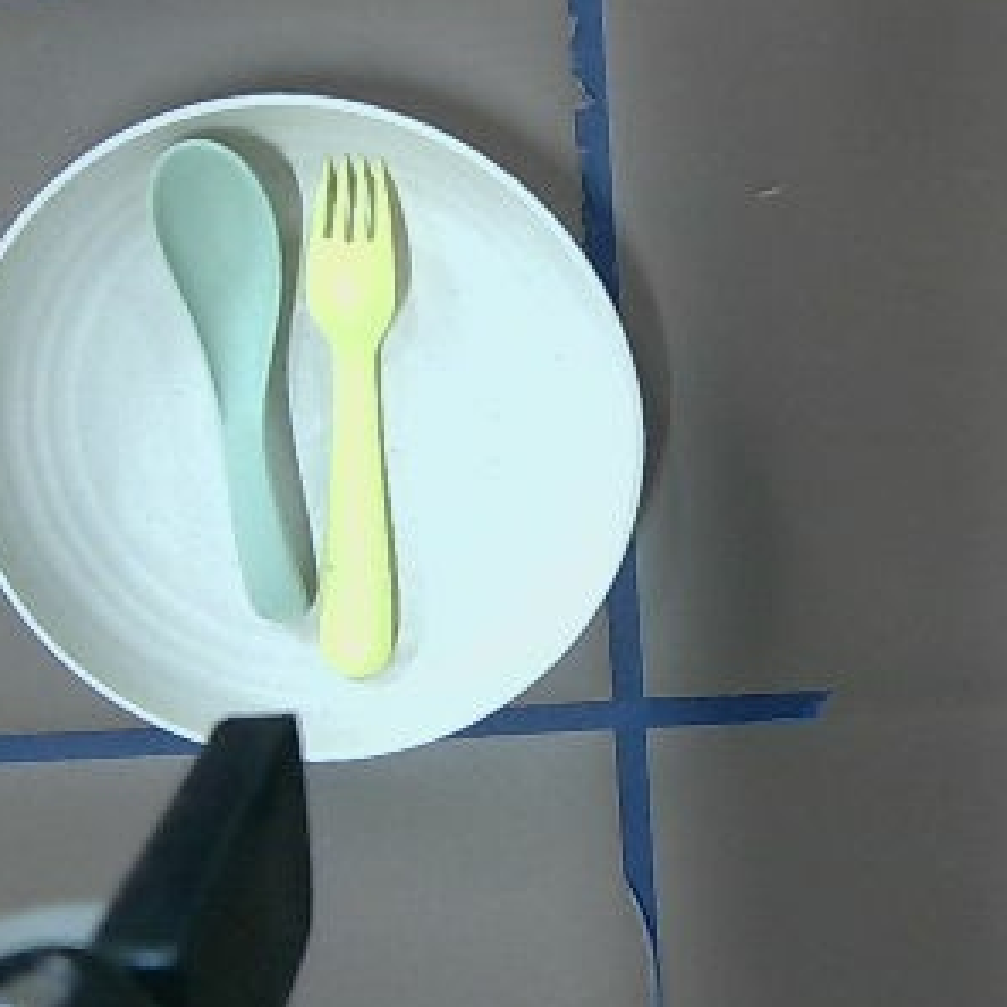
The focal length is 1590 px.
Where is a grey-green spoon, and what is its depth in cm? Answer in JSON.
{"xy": [216, 226], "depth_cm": 45.5}
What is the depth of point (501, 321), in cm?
47.4
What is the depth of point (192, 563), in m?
0.494
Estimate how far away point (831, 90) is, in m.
0.461
